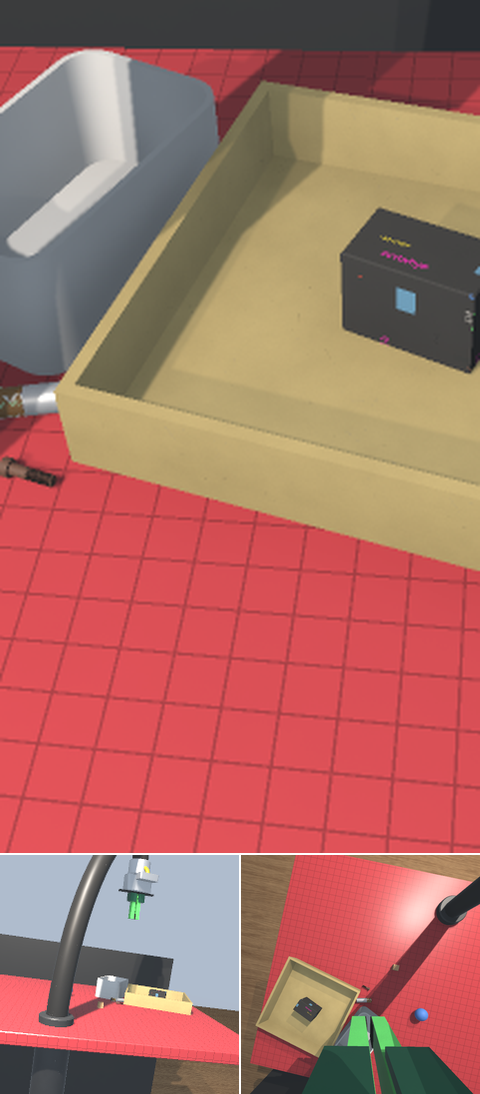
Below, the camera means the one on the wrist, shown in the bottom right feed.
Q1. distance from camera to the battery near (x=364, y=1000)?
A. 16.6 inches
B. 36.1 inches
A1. A

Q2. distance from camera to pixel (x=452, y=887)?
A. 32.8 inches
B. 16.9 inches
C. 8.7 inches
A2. B

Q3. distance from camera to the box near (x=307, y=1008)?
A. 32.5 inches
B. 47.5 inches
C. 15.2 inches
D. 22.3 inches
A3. C

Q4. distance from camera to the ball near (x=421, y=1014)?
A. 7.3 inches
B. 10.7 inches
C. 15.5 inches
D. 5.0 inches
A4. C

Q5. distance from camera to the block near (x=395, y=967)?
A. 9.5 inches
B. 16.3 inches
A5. B

